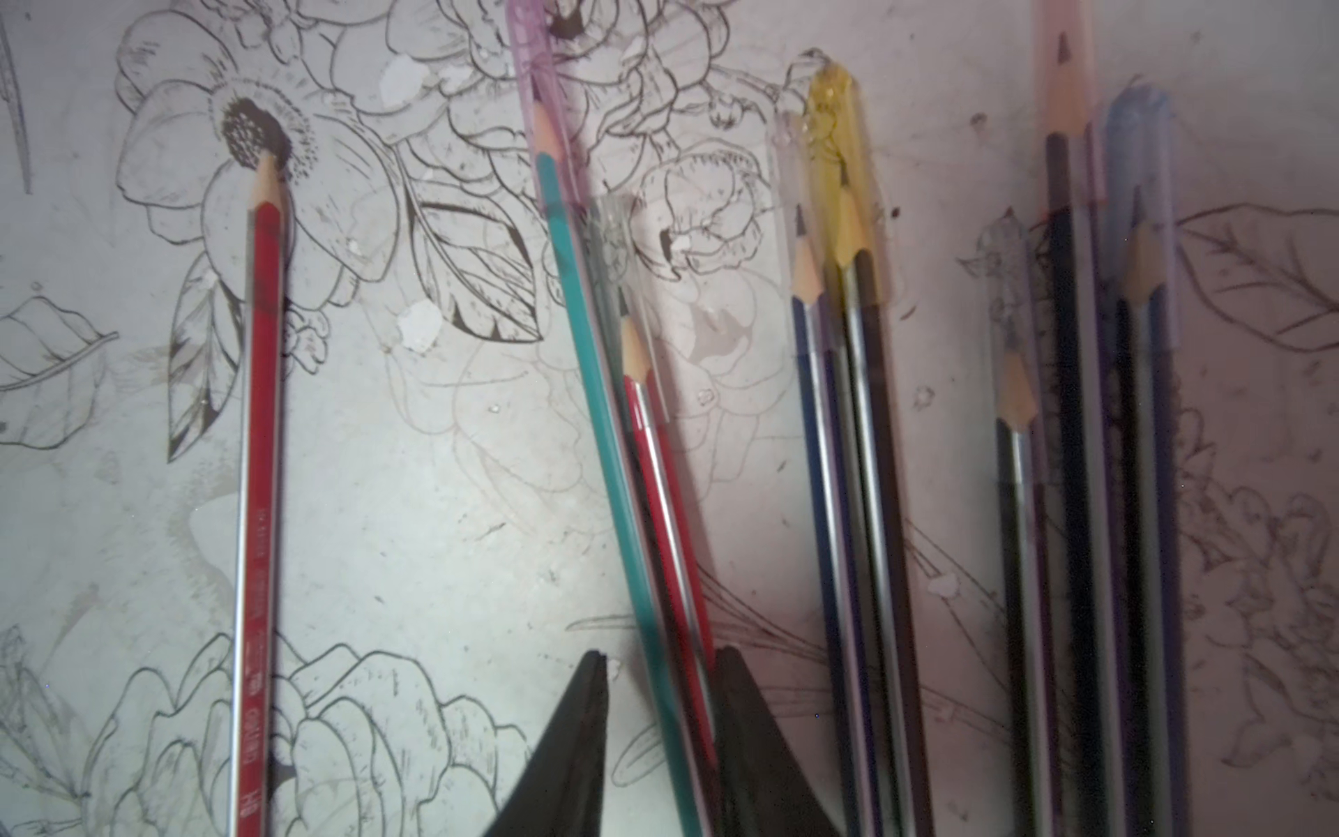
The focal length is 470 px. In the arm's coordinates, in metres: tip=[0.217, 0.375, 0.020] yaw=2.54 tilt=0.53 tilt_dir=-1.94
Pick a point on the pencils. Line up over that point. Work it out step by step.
Pencils: pixel (833, 450)
Going straight down, the gripper lands at: (663, 667)
Gap right in the image ~ 0.035 m
Gap up in the image ~ 0.043 m
Image right, in the arm's axes = (cos(yaw), sin(yaw)) = (cos(2.54), sin(2.54)) = (-0.824, 0.566)
Image up, in the arm's axes = (-sin(yaw), cos(yaw)) = (-0.566, -0.824)
Move = gap right * image right + gap up * image up = 0.035 * (-0.824, 0.566) + 0.043 * (-0.566, -0.824) = (-0.053, -0.016) m
New position = tip + move = (0.217, 0.375) + (-0.053, -0.016) = (0.164, 0.359) m
Length of the move = sqrt((-0.053)**2 + (-0.016)**2) = 0.055 m
Lined up before the move (within 0.02 m)? 0.055 >= 0.02, so no
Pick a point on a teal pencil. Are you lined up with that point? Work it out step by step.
Teal pencil: pixel (601, 406)
Going straight down, the gripper lands at: (663, 667)
Gap right in the image ~ -0.014 m
Gap up in the image ~ 0.052 m
Image right, in the arm's axes = (cos(yaw), sin(yaw)) = (cos(2.54), sin(2.54)) = (-0.824, 0.566)
Image up, in the arm's axes = (-sin(yaw), cos(yaw)) = (-0.566, -0.824)
Move = gap right * image right + gap up * image up = -0.014 * (-0.824, 0.566) + 0.052 * (-0.566, -0.824) = (-0.018, -0.051) m
New position = tip + move = (0.217, 0.375) + (-0.018, -0.051) = (0.199, 0.324) m
Length of the move = sqrt((-0.018)**2 + (-0.051)**2) = 0.054 m
Lined up (within 0.02 m)? 0.054 >= 0.02, so no
